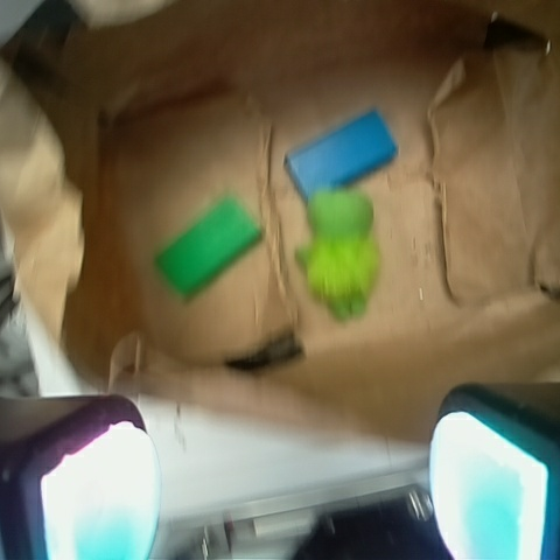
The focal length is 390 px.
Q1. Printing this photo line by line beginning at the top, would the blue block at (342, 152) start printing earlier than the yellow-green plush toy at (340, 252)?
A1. yes

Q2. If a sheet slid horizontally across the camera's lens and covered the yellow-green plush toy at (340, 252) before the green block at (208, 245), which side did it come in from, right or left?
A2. right

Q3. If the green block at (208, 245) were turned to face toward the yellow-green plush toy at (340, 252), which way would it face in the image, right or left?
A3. right

